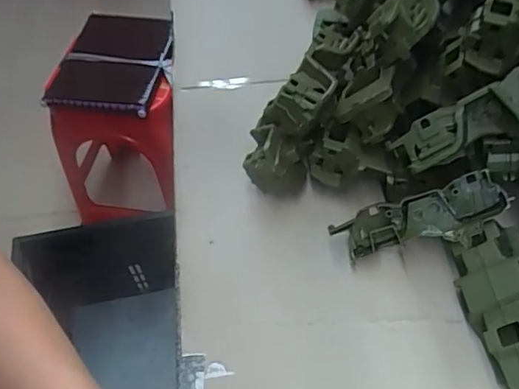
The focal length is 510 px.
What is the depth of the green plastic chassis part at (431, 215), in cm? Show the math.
Opposite edges: (348, 246), (507, 193)
Physical size ≈ 19.1 cm
Apparent size = √((507 - 348)² + (246 - 193)²) = 168 px
Distance from the camera = focal length · physical size / apparent size = 510 · 19.1 / 168 = 58.0 cm
